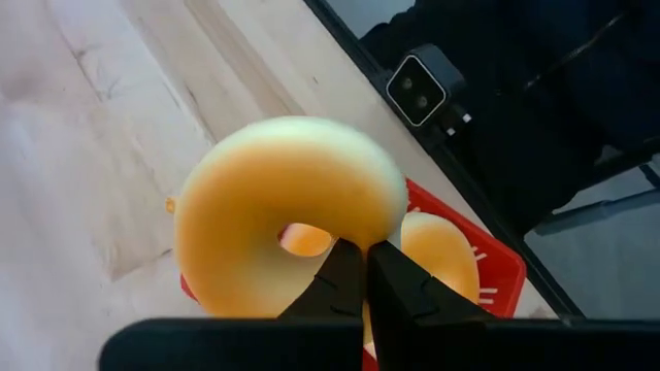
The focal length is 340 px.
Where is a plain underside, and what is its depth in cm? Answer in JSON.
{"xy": [278, 196], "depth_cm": 9.5}
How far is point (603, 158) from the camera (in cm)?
64.0
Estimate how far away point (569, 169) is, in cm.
57.9
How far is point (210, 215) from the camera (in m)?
0.097
